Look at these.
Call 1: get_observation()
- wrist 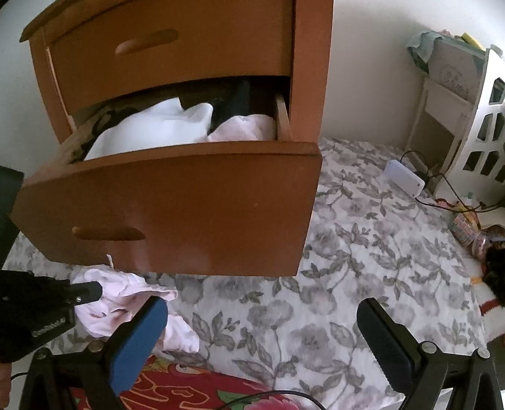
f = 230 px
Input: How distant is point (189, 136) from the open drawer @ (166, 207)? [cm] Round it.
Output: 10
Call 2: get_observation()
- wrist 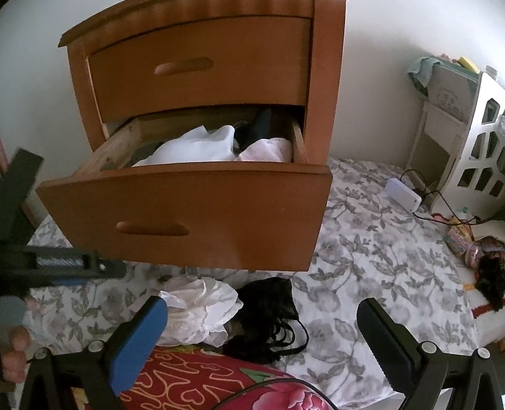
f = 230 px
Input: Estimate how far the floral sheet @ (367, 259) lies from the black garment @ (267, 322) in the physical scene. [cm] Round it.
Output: 25
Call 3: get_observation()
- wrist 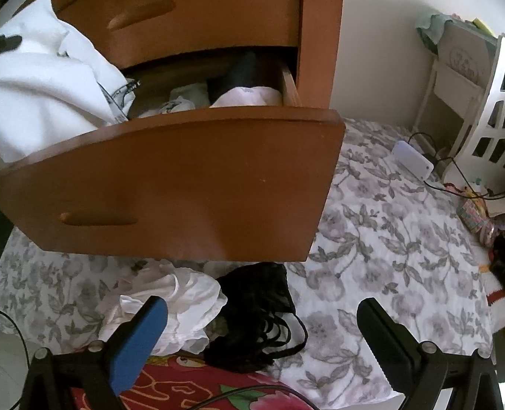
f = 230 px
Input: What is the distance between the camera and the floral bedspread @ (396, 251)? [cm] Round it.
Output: 33
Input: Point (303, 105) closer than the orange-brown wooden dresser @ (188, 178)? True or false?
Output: false
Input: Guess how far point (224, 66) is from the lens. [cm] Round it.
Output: 34
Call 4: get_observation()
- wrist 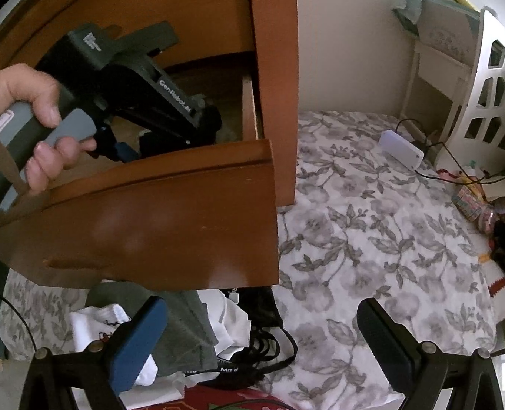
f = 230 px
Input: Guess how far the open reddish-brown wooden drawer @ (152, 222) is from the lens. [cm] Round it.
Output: 12
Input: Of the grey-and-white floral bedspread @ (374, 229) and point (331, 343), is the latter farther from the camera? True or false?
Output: false
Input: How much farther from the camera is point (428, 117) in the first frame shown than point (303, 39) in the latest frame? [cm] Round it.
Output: 9
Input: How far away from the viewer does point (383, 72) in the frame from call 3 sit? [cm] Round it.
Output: 51
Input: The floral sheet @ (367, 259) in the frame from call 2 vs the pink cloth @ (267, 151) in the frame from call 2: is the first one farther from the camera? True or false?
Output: true
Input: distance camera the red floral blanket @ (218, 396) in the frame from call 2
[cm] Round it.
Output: 15
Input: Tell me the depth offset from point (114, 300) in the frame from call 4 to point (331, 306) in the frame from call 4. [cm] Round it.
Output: 12
